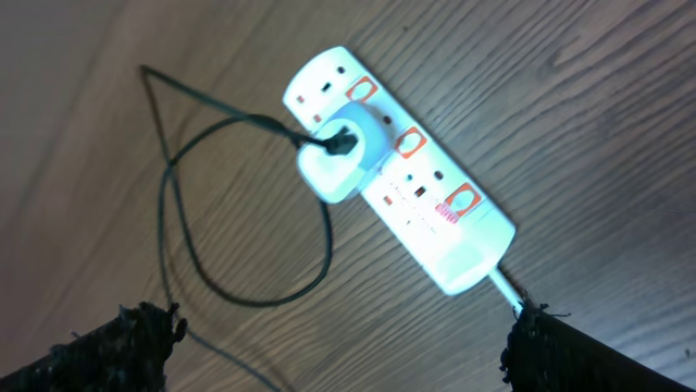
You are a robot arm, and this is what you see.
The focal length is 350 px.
In this photo, of the spot at 343,351 and the spot at 620,242, the more distant one is the spot at 343,351.
The camera sees the spot at 358,48 at a depth of 290 mm.
From where the picture was taken, the spot at 35,107 is about 448 mm away.
The spot at 174,160 appears at a camera distance of 392 mm.
